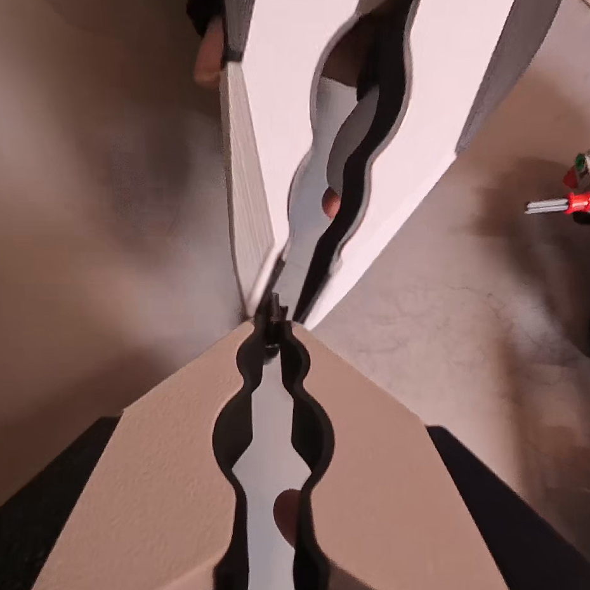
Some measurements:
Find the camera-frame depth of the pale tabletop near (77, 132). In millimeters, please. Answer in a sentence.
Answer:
The pale tabletop near (77, 132) is at a depth of 210 millimeters.
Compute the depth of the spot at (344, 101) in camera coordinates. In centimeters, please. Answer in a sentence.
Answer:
The estimated depth of the spot at (344, 101) from the camera is 24.5 centimeters.
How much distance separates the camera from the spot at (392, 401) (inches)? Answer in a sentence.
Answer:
From the lens, the spot at (392, 401) is about 3.9 inches away.
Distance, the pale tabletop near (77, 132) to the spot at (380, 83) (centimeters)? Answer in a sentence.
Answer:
The direct distance between the pale tabletop near (77, 132) and the spot at (380, 83) works out to 12.2 centimeters.
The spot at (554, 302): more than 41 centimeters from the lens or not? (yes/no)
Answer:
no
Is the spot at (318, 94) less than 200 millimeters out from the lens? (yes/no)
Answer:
no
